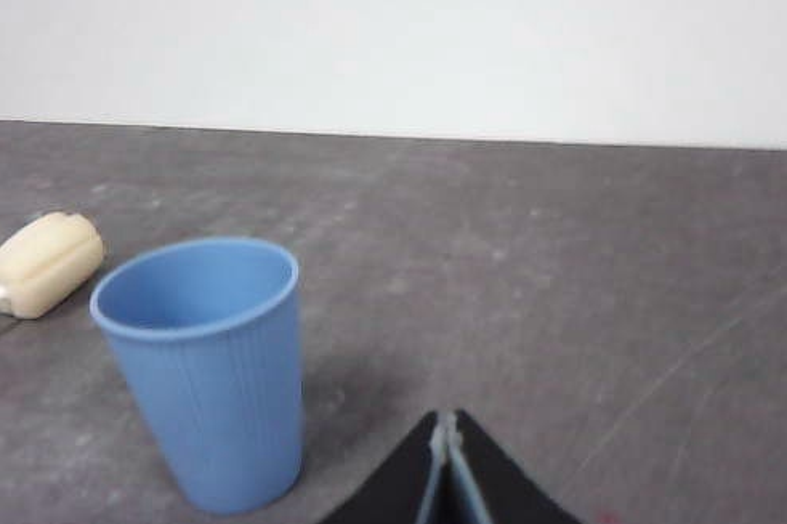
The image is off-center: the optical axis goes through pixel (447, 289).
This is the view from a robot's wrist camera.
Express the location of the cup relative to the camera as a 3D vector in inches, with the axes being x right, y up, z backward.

(-4.7, -0.3, -13.0)

